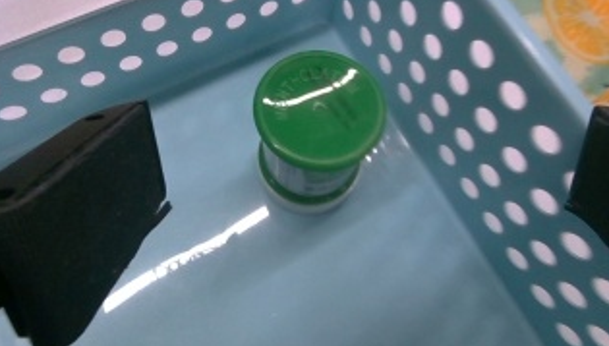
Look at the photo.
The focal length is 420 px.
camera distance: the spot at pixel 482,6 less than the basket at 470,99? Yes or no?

Yes

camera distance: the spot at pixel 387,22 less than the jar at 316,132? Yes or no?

No

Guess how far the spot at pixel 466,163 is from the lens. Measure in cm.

Maybe 14.7 centimetres.

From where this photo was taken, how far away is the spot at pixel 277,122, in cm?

Depth: 12.1 centimetres.

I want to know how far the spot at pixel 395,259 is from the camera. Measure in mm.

Maybe 165 millimetres.

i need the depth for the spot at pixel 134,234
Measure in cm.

Roughly 8.1 centimetres.

